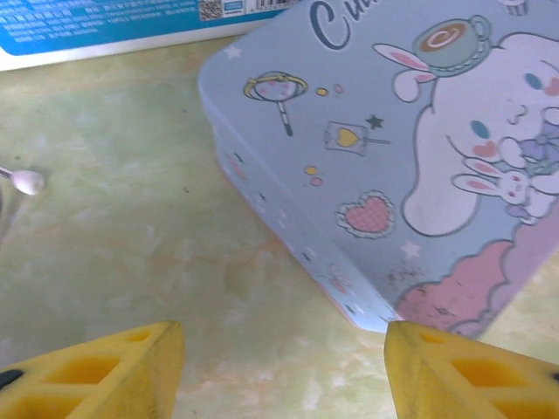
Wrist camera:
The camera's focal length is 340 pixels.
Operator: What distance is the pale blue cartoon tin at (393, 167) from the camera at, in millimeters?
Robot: From the viewpoint of this photo, the pale blue cartoon tin at (393, 167) is 117 millimeters away.
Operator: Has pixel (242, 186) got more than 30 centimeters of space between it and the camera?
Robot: No.
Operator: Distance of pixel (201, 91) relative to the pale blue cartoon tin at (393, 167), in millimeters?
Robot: The Euclidean distance from the pale blue cartoon tin at (393, 167) to pixel (201, 91) measures 72 millimeters.
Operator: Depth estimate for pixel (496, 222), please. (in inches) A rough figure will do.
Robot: Measured from the camera, pixel (496, 222) is 5 inches away.
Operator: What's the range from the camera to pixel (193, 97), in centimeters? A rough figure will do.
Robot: The range from the camera to pixel (193, 97) is 20 centimeters.
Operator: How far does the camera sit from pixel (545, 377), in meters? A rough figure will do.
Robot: The z-distance from the camera to pixel (545, 377) is 0.06 meters.
